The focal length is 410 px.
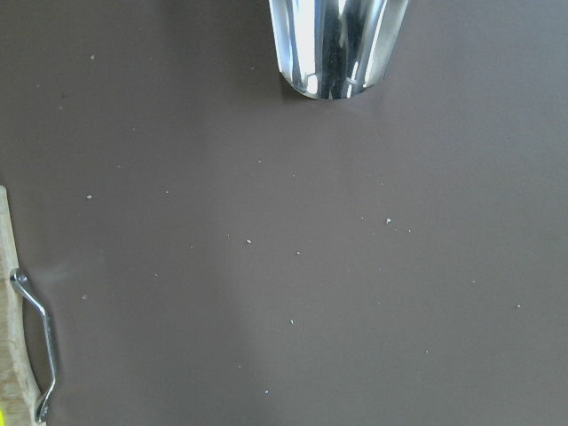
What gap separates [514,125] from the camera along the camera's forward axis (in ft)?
0.96

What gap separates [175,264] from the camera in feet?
0.99

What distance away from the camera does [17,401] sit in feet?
0.97

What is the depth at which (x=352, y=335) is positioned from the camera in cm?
31.2

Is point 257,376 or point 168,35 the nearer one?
point 168,35

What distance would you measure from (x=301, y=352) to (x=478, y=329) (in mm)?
137

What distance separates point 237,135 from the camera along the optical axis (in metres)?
0.29

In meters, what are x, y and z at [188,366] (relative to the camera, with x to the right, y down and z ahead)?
(-0.074, 0.119, 0.313)

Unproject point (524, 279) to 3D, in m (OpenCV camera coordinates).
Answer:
(0.181, 0.051, 0.309)

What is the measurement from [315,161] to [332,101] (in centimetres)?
4.4

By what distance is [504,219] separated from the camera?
30.2cm

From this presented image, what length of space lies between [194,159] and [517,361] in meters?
0.29

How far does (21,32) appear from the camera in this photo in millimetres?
278

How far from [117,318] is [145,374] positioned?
49mm

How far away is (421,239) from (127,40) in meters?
0.25

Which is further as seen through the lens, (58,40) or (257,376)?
(257,376)

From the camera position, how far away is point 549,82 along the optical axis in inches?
11.36

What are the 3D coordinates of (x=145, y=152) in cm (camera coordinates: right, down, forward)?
(-9.9, -4.2, 29.1)

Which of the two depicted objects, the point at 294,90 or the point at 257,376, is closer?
the point at 294,90

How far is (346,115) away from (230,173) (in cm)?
9.2

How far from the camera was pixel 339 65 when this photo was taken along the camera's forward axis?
0.26m
